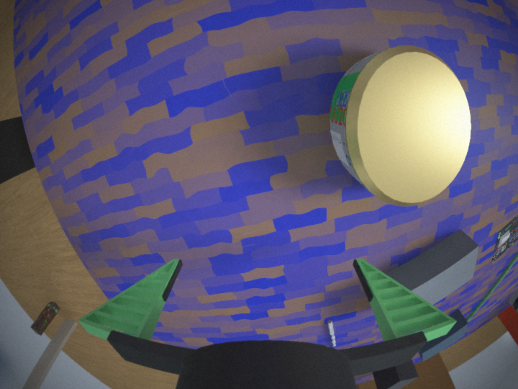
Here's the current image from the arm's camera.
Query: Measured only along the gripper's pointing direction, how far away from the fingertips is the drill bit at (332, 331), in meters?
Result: roughly 0.024 meters
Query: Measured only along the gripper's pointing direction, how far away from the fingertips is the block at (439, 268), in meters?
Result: roughly 0.005 meters
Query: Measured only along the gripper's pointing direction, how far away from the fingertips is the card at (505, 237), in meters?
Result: roughly 0.030 meters
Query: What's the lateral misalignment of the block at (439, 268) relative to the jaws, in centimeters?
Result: 14.1 centimeters right
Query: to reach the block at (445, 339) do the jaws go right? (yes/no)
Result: yes
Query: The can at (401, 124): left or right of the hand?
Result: right
